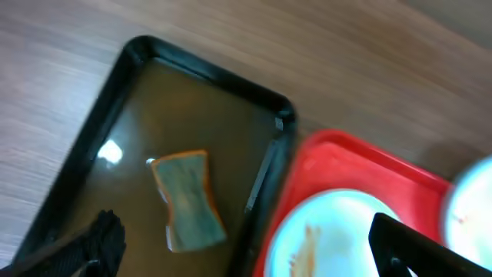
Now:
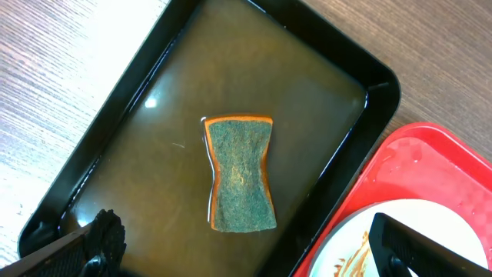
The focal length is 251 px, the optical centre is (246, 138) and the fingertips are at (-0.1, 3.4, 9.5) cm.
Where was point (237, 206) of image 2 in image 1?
[189, 227]
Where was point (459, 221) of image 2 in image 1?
[375, 201]
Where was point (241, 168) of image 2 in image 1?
[186, 194]
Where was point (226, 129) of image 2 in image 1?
[168, 166]
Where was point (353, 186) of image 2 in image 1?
[283, 191]
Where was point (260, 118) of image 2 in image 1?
[195, 152]
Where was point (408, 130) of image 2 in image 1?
[318, 138]
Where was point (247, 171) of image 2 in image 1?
[192, 196]
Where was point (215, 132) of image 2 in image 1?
[160, 170]
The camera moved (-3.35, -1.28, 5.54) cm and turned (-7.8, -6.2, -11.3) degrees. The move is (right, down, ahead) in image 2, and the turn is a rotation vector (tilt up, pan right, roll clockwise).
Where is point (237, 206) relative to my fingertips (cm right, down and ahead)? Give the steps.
Same point in image 1: (189, 227)
Lens distortion: small
With the camera's turn undone = (189, 227) rotated by (7.8, 6.2, 11.3) degrees = (206, 179)
Parallax in x = 206 - 237 = -31 px
Pixels from centre = 206 - 246 = -40 px
Depth = (focal length * move right - pixels from centre * move ahead) / parallax = (251 * (-3.35) - (-40) * 5.54) / (-31) = (-840.85 - (-221.6)) / (-31) = -619.25 / (-31) = 20.0 cm
Right of the camera = (x - centre x) * depth / focal length = (237 - 246) * 20.0 / 251 = -0.7 cm
Down from the camera = (y - centre y) * depth / focal length = (206 - 138) * 20.0 / 251 = 5.4 cm
From the fingertips = (right, down, depth) - fingertips = (-0.7, 5.4, 20.0) - (-0.1, 3.4, 9.5) = (-0.6, 2.0, 10.5) cm
Is that point where the fingertips would close? no
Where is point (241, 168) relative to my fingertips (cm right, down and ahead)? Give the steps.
Same point in image 1: (186, 194)
Lens distortion: small
With the camera's turn undone = (186, 194) rotated by (7.8, 6.2, 11.3) degrees = (209, 149)
Parallax in x = 209 - 241 = -32 px
Pixels from centre = 209 - 246 = -37 px
Depth = (focal length * move right - pixels from centre * move ahead) / parallax = (251 * (-3.35) - (-37) * 5.54) / (-32) = (-840.85 - (-204.98)) / (-32) = -635.87 / (-32) = 19.9 cm
Right of the camera = (x - centre x) * depth / focal length = (241 - 246) * 19.9 / 251 = -0.4 cm
Down from the camera = (y - centre y) * depth / focal length = (168 - 138) * 19.9 / 251 = 2.4 cm
From the fingertips = (right, down, depth) - fingertips = (-0.4, 2.4, 19.9) - (-0.1, 3.4, 9.5) = (-0.3, -1.0, 10.4) cm
Is that point where the fingertips would close? no
